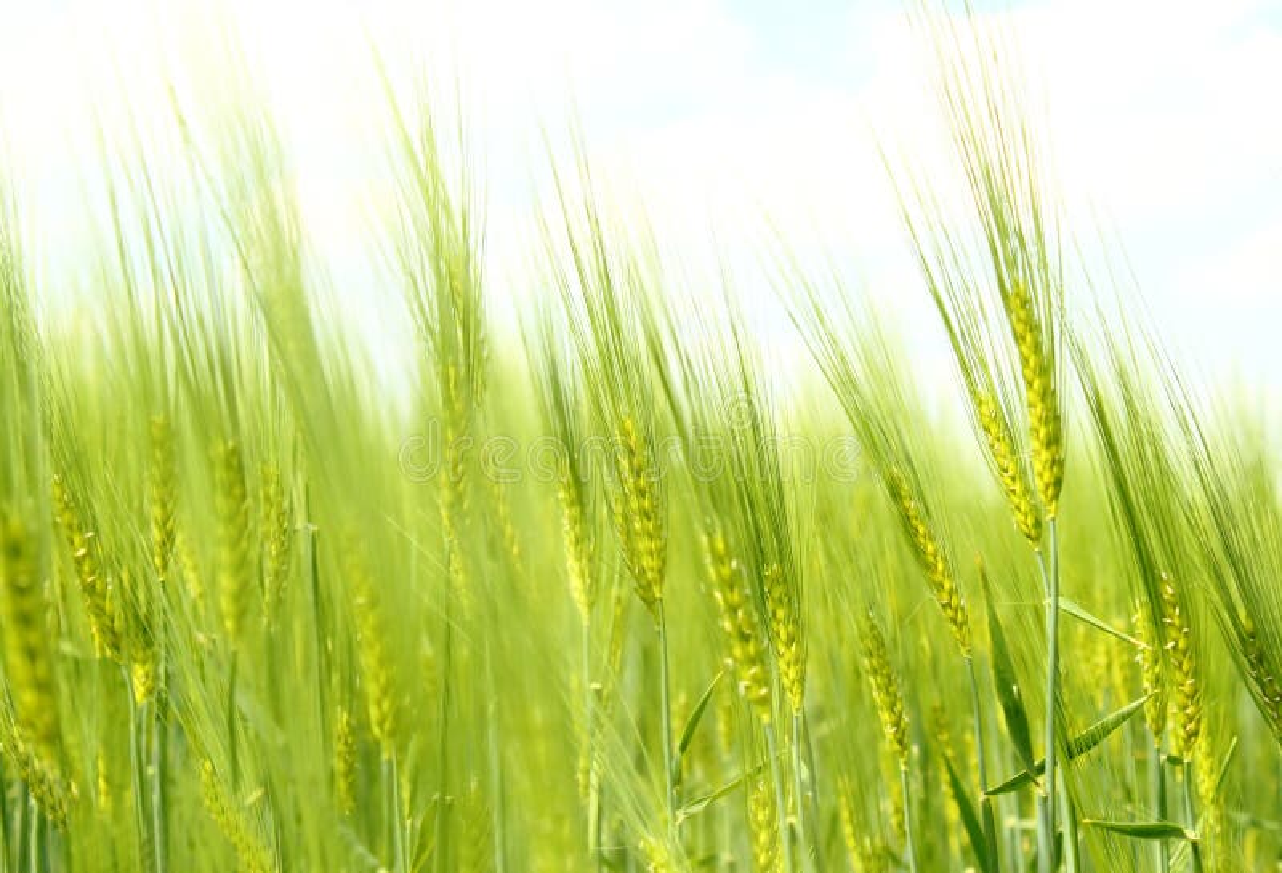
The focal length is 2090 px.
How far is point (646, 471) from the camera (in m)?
0.726
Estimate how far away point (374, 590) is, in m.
0.622
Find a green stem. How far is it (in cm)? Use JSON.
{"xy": [446, 712], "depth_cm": 67.0}
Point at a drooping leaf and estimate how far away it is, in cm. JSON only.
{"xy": [1007, 681], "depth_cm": 73.8}
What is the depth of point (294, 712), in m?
0.597
